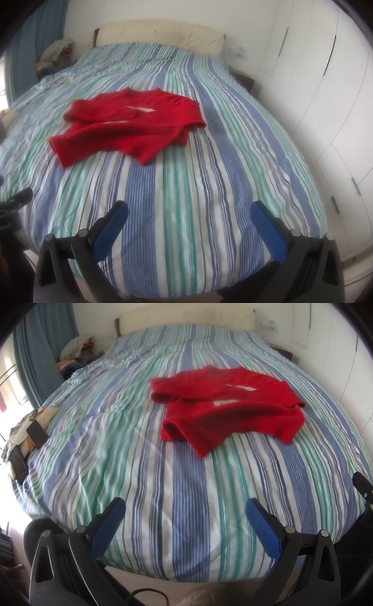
farther from camera: the sweater located at (130, 124) than pixel (167, 46)? Answer yes or no.

no

Which is nearest the camera out of pixel (225, 56) and pixel (69, 119)?

pixel (69, 119)

Is pixel (173, 64) or is pixel (79, 104) the farther one from the camera?

pixel (173, 64)

How much distance separates the camera from pixel (136, 207)? Measure in m. Digits only.

0.217

Pixel (240, 224) is less than 0.14 m from camera, true? Answer yes or no.

no

